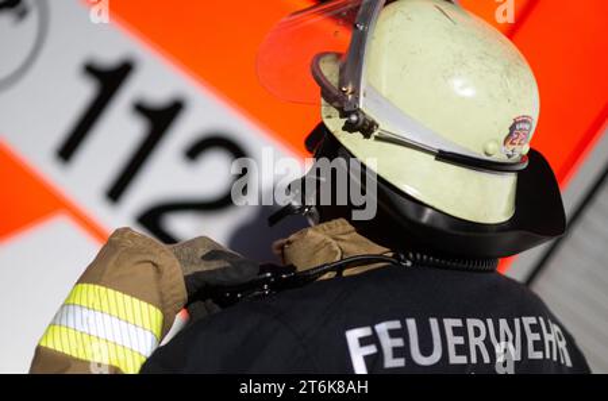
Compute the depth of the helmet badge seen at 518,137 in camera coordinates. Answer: 117.7 cm
